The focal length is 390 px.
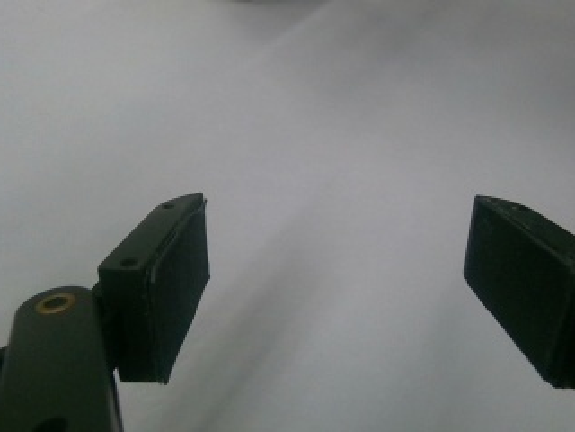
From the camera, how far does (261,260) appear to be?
0.164 m

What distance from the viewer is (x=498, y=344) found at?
0.529ft

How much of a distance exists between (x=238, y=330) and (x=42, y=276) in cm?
7.6

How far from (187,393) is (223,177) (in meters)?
0.091

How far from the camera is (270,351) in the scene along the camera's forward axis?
147 millimetres

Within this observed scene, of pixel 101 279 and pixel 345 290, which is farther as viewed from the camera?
pixel 345 290

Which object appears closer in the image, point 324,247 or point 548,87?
point 324,247

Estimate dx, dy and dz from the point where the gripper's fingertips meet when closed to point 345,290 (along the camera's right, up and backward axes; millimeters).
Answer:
(12, -29, -52)

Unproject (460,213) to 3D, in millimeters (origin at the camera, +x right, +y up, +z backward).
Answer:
(86, 1, -190)

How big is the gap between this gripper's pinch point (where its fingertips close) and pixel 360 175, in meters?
0.087

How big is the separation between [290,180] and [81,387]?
0.464 ft

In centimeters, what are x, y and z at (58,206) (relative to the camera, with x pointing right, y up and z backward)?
(-9.4, 0.4, -16.3)

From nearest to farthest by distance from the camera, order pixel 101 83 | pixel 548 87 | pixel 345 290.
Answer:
pixel 345 290 < pixel 101 83 < pixel 548 87

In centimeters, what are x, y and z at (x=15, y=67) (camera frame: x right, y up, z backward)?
(-13.3, 7.3, -19.3)

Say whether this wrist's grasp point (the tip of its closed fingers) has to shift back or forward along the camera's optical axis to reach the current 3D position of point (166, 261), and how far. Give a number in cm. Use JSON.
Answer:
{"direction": "back", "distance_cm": 3.5}

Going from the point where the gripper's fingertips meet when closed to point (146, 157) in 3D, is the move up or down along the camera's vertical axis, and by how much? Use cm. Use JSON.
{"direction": "up", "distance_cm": 2.9}

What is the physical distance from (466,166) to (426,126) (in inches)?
1.21

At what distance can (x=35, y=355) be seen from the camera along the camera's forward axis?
58 mm

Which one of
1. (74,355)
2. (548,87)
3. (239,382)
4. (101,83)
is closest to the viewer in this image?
(74,355)

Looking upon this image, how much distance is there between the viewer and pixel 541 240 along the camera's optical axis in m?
0.075

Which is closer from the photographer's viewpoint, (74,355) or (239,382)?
(74,355)

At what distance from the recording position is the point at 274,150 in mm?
192

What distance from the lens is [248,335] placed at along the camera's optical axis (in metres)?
0.149

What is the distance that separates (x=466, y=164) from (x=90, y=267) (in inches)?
7.31

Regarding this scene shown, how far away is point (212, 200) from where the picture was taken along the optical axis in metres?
0.174

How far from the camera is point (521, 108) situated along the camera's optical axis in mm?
233

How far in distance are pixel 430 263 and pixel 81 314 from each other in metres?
0.147
